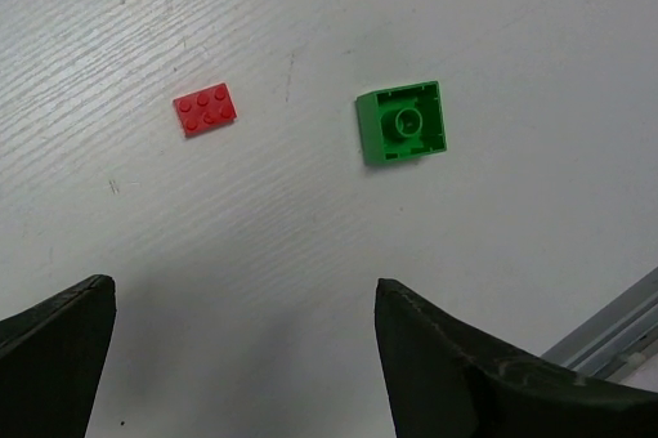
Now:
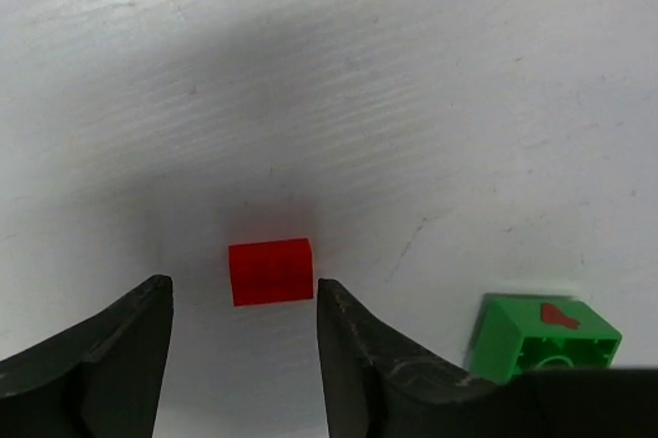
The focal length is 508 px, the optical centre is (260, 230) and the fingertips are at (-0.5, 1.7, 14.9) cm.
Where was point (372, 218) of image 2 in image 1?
[260, 63]
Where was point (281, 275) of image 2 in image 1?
[213, 110]
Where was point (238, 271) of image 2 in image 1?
[183, 115]
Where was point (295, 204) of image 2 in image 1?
[207, 62]
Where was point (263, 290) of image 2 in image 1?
[203, 124]
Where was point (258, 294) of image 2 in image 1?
[200, 127]
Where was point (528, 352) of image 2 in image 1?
[387, 120]
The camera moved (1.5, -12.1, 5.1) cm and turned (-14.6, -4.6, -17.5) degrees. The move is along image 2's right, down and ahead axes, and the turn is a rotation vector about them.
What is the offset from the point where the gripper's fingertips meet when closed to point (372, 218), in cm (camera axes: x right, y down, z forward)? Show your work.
In image 1: (260, 63)
Lens distortion: small
With the camera's turn undone = (260, 63) rotated by (14.6, 4.6, 17.5) degrees = (382, -81)
Shift in y = -81 - 218 = -299 px
Pixels from centre = -81 - 230 = -311 px
Depth = (focal length · move down - pixels from centre · move ahead) / shift = (508 · (-12.1) - (-311) · 5.1) / (-299) = (-6146.8 - (-1586.1)) / (-299) = -4560.7 / (-299) = 15.3 cm
Right of the camera = (x - centre x) · depth / focal length = (372 - 260) · 15.3 / 508 = 3.4 cm
Down from the camera = (y - centre y) · depth / focal length = (218 - 230) · 15.3 / 508 = -0.4 cm
From the fingertips = (right, down, depth) - fingertips = (3.4, -0.4, 15.3) - (-0.5, 1.7, 14.9) = (3.9, -2.1, 0.4) cm
If I closed now, would that point be between the fingertips? no
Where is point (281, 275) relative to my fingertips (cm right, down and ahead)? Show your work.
In image 1: (213, 110)
Lens distortion: small
With the camera's turn undone = (213, 110) rotated by (14.6, 4.6, 17.5) degrees = (314, -40)
Shift in y = -40 - 275 = -315 px
Pixels from centre = -40 - 230 = -270 px
Depth = (focal length · move down - pixels from centre · move ahead) / shift = (508 · (-12.1) - (-270) · 5.1) / (-315) = (-6146.8 - (-1377)) / (-315) = -4769.8 / (-315) = 15.1 cm
Right of the camera = (x - centre x) · depth / focal length = (281 - 260) · 15.1 / 508 = 0.6 cm
Down from the camera = (y - centre y) · depth / focal length = (275 - 230) · 15.1 / 508 = 1.3 cm
From the fingertips = (right, down, depth) - fingertips = (0.6, 1.3, 15.1) - (-0.5, 1.7, 14.9) = (1.1, -0.4, 0.2) cm
If I closed now, would that point be between the fingertips? yes
